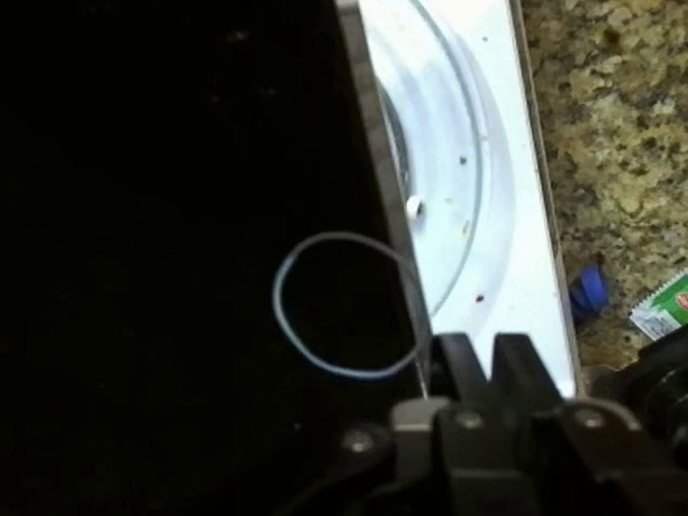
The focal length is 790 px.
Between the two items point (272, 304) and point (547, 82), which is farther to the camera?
point (547, 82)

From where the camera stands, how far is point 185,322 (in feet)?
0.69

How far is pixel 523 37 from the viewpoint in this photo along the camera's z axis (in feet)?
1.32

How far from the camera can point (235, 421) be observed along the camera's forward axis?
217 mm

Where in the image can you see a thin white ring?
(352,374)

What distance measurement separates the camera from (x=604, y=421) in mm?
129

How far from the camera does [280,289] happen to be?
19.7 centimetres

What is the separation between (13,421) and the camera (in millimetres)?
250

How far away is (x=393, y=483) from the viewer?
0.12m

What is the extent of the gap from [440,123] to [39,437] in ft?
0.81

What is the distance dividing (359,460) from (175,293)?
104 millimetres

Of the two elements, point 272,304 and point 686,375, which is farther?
point 686,375

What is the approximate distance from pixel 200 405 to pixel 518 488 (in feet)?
0.44

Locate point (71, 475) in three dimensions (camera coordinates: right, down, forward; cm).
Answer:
(-8.7, 7.0, 24.9)

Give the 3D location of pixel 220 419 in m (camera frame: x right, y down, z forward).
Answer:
(-0.035, 0.045, 0.219)

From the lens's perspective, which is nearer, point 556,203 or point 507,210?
point 507,210

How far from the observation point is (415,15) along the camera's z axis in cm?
38.6

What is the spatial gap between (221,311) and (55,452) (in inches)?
3.42
